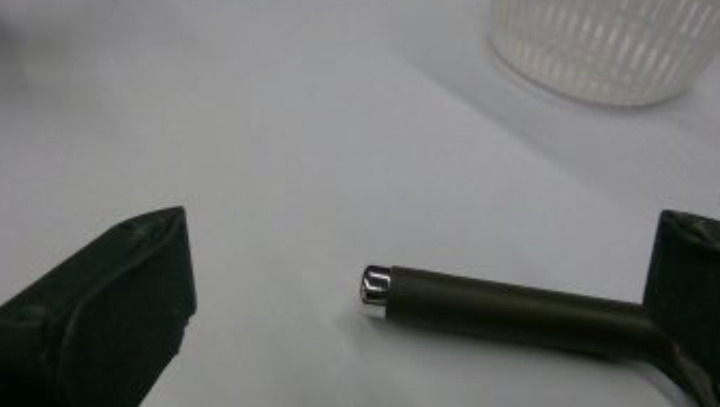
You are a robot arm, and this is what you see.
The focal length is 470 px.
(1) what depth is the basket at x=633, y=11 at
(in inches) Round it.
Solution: 8 in
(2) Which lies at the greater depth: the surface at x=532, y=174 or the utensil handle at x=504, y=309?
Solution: the surface at x=532, y=174
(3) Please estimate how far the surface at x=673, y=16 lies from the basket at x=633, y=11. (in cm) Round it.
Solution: 2 cm
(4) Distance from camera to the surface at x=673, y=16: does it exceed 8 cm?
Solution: yes
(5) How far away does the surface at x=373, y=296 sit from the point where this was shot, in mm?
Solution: 156 mm
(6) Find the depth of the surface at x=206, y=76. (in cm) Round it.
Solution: 28 cm
